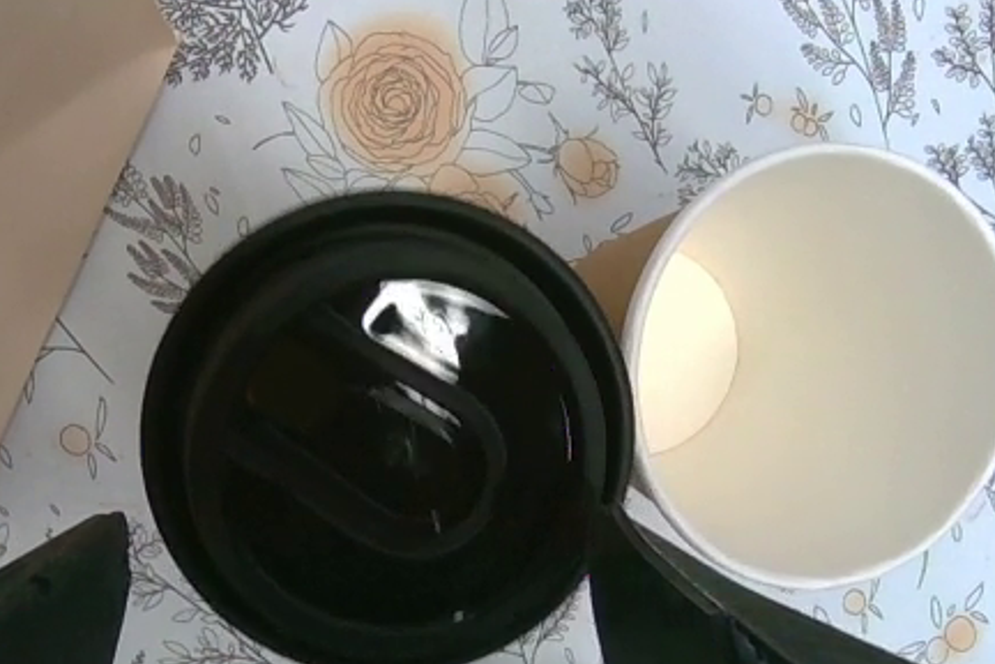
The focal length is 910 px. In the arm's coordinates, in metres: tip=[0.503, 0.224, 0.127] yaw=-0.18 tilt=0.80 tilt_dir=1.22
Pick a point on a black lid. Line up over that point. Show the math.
Black lid: pixel (390, 409)
Going straight down, the gripper lands at: (355, 529)
Gap right in the picture ~ 0.006 m
Gap up in the picture ~ 0.020 m
Picture right, in the arm's axes = (cos(yaw), sin(yaw)) = (cos(-0.18), sin(-0.18)) = (0.984, -0.179)
Picture up, in the arm's axes = (-sin(yaw), cos(yaw)) = (0.179, 0.984)
Move = gap right * picture right + gap up * picture up = 0.006 * (0.984, -0.179) + 0.020 * (0.179, 0.984) = (0.009, 0.019) m
Target = tip + move = (0.503, 0.224) + (0.009, 0.019) = (0.512, 0.243) m
Length of the move = sqrt(0.009**2 + 0.019**2) = 0.021 m
Already lined up (within 0.02 m)? 0.021 >= 0.02, so no
